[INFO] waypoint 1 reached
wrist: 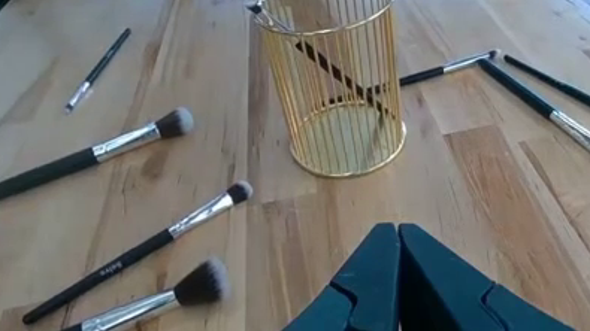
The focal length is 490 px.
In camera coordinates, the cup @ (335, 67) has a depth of 10.4 inches.
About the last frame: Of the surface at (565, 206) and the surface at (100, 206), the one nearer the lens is the surface at (565, 206).
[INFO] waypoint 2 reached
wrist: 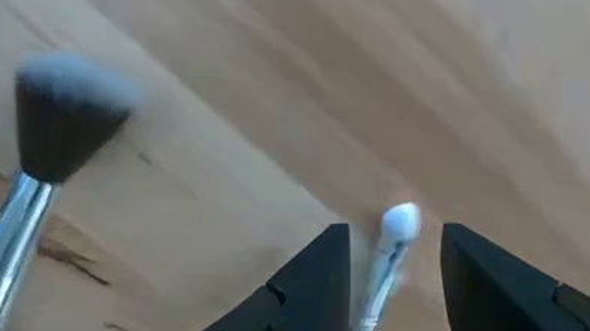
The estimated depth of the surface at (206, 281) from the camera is 5.1 inches.
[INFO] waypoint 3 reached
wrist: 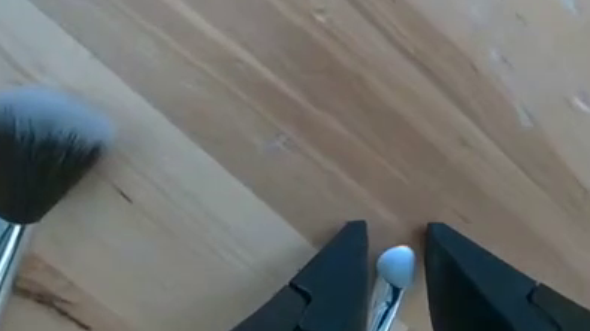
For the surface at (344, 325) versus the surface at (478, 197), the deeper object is the surface at (478, 197).
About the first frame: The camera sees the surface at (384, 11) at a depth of 9.9 inches.
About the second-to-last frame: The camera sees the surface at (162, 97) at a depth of 4.6 inches.
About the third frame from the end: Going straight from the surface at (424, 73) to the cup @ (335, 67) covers 5.4 inches.
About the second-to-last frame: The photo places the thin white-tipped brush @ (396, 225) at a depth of 4.8 inches.
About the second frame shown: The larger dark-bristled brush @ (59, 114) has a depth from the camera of 4.4 inches.
